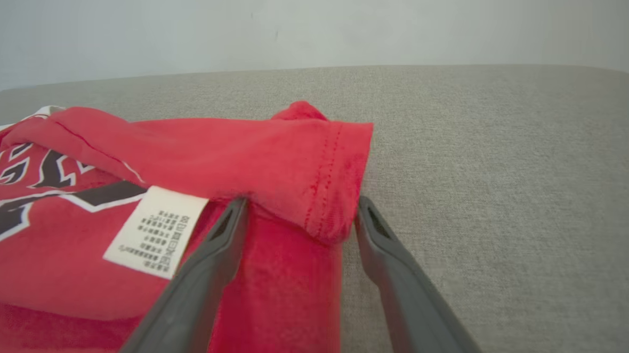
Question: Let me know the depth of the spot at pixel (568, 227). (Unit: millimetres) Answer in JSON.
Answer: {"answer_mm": 139}

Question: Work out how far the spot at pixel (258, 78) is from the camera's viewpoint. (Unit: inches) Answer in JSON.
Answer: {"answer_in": 12.5}

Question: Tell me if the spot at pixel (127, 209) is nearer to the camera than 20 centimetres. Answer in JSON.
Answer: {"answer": true}

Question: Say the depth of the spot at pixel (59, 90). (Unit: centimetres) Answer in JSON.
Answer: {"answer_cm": 34.9}

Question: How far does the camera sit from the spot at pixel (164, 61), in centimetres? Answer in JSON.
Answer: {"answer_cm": 54.6}

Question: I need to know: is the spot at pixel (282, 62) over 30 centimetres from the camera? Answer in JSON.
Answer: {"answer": true}

